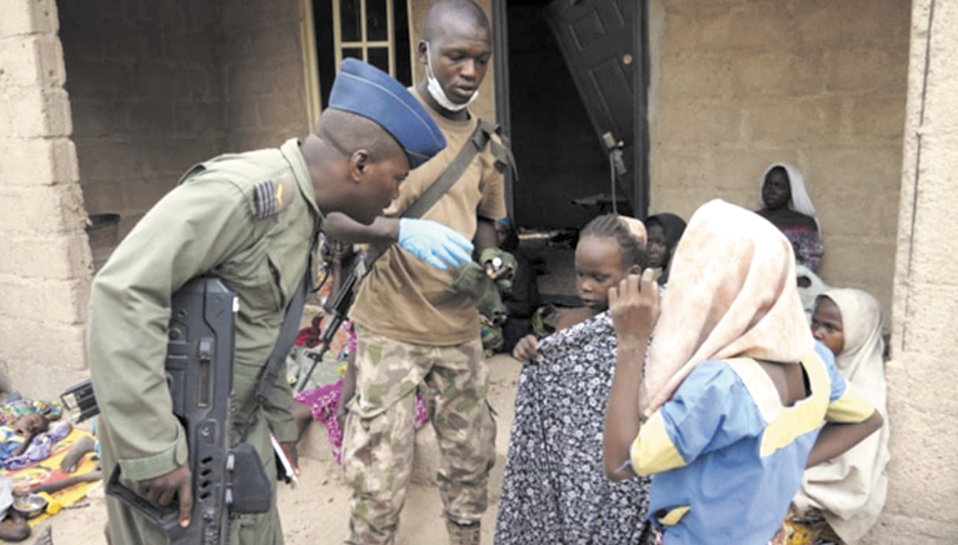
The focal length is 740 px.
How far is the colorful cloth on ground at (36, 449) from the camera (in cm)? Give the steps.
Edge pixels: (0, 453), (72, 428)
Real size ~ 42.6 cm
Size in pixels = sqrt((72 - 0)**2 + (453 - 428)**2) = 76 px
Depth = focal length * real size / size in pixels = 740 * 42.6 / 76 = 414.8 cm
